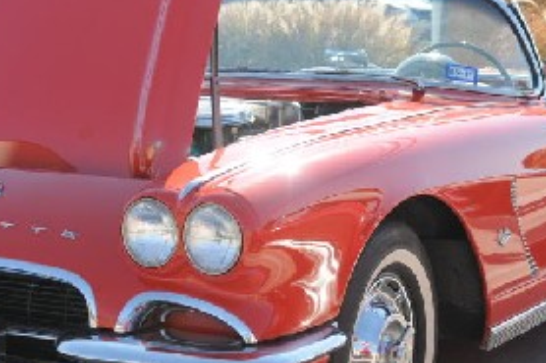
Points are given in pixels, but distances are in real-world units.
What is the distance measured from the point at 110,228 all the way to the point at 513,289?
4.92ft

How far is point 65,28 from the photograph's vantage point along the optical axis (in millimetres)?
4043

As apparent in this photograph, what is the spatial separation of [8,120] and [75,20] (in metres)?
0.37

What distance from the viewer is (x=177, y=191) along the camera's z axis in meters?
3.33

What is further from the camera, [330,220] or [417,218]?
[417,218]

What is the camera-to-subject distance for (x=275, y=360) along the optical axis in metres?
3.23

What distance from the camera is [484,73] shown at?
195 inches

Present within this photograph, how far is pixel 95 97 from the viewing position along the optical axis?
12.8 ft

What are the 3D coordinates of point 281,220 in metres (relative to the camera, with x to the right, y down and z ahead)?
(0.02, 0.10, 3.29)

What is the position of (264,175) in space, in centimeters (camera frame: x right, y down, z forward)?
(-2, -1, 339)

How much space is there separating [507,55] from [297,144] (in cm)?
167

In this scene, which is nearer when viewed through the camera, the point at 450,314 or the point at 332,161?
the point at 332,161

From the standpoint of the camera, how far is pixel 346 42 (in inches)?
198

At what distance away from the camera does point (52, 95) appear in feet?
13.0

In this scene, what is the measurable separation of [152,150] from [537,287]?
1504 millimetres

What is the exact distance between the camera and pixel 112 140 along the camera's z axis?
3786 millimetres

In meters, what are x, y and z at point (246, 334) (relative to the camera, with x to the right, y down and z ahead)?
(-0.06, 0.37, 3.25)

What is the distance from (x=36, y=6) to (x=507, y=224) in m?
1.63

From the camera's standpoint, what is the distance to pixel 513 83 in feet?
16.4

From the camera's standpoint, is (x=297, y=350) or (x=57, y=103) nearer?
(x=297, y=350)

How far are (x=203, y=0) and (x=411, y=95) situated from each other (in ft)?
3.56
